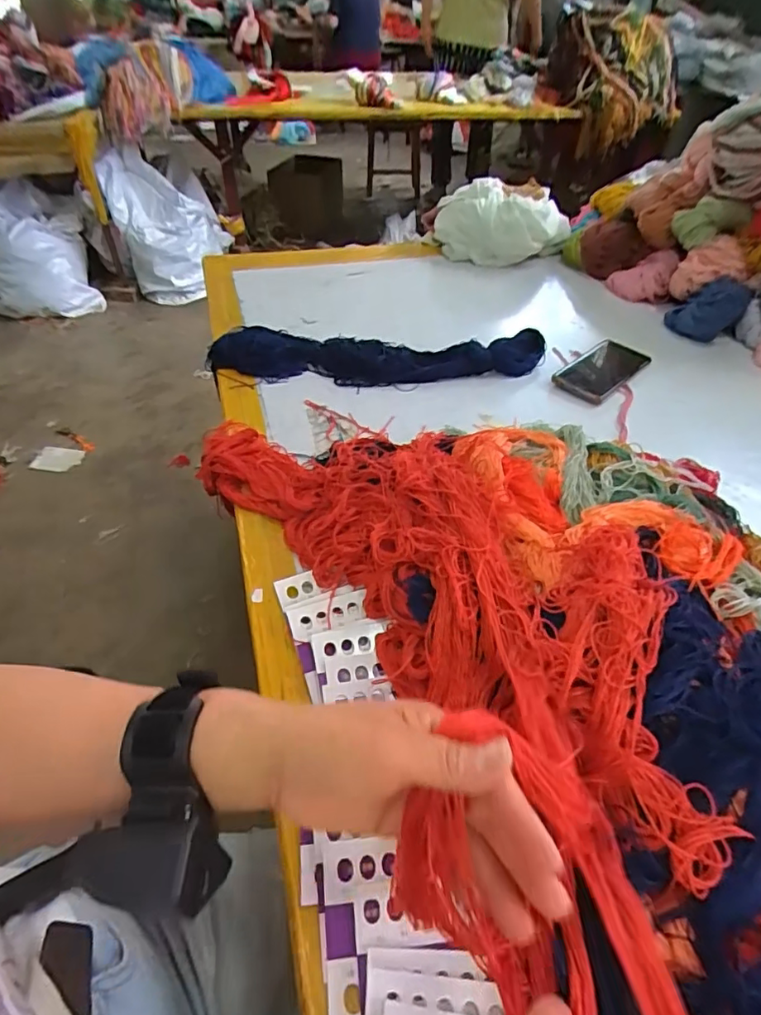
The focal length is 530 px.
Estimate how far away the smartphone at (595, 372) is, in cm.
74.1
